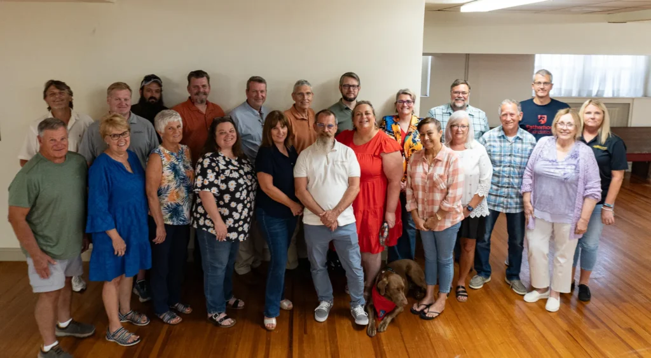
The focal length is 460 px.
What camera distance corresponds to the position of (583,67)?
30.5 feet

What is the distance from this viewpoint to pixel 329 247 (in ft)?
13.0

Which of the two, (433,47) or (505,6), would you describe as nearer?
(505,6)

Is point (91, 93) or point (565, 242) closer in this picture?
point (565, 242)

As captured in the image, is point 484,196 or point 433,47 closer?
point 484,196

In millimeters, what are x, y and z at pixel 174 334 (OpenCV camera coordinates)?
(-1121, 1157, 3428)

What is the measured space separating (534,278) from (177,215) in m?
2.97

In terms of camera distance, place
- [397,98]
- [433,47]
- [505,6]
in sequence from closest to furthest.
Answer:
[397,98] → [505,6] → [433,47]

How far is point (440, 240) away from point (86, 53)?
361 centimetres

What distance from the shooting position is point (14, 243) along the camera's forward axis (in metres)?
4.68

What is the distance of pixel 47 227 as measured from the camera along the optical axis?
290 centimetres

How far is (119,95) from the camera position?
11.8 ft

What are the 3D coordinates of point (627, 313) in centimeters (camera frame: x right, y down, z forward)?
(244, 109, 374)

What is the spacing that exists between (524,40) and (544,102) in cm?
308

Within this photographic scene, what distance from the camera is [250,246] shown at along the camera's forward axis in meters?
4.45

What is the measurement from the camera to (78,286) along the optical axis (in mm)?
4062

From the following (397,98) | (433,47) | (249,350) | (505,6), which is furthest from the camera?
(433,47)

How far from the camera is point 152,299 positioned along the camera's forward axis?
3.75m

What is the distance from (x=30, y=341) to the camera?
10.9 feet

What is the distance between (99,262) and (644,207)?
279 inches

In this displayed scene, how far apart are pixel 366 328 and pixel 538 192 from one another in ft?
5.73

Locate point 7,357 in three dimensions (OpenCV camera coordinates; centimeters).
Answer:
(-216, 121, 314)

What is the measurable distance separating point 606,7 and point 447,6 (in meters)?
2.21
